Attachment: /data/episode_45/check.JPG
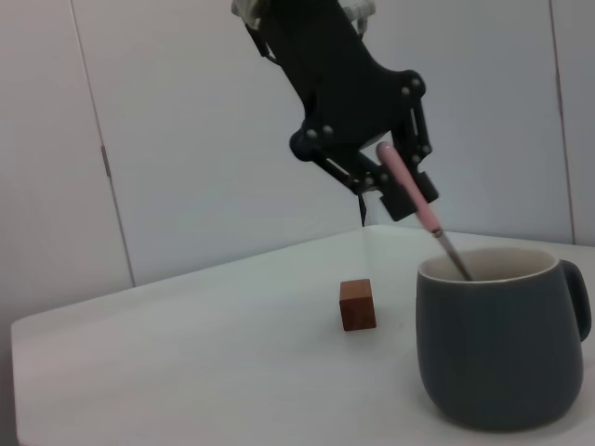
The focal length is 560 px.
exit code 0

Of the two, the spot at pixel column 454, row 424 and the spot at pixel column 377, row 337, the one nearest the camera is the spot at pixel column 454, row 424.
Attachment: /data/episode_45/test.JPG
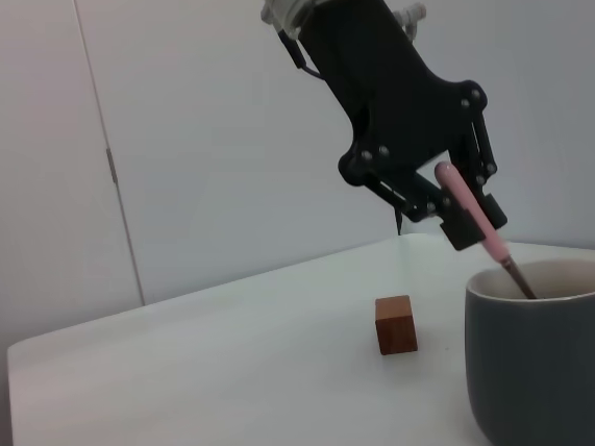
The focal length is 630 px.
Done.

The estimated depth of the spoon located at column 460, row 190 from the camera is 0.36 meters.
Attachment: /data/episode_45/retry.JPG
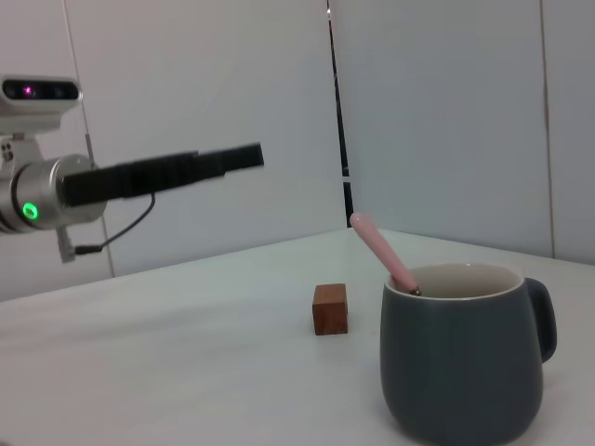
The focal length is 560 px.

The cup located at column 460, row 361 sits 0.30 meters from the camera.
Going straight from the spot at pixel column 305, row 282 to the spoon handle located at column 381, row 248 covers 0.33 meters.
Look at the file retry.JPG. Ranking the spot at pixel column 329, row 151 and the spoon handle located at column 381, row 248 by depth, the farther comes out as the spot at pixel column 329, row 151.
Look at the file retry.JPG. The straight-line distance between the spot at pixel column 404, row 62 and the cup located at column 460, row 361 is 0.60 meters.
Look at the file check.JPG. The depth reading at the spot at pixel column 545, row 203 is 0.70 meters.
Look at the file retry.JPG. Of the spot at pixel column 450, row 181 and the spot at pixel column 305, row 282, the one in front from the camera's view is the spot at pixel column 305, row 282.
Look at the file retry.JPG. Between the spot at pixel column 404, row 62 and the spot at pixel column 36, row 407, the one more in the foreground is the spot at pixel column 36, row 407.
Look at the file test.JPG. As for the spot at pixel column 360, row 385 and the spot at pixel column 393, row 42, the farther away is the spot at pixel column 360, row 385.
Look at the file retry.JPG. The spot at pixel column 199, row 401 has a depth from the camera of 0.40 meters.
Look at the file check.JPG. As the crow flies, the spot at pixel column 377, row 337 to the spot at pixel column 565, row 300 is 0.19 meters.
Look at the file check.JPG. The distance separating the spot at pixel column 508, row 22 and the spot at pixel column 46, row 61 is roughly 0.59 meters.
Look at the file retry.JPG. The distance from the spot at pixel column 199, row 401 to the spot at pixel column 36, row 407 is 0.12 meters.
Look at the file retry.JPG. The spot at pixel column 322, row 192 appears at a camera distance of 0.96 meters.
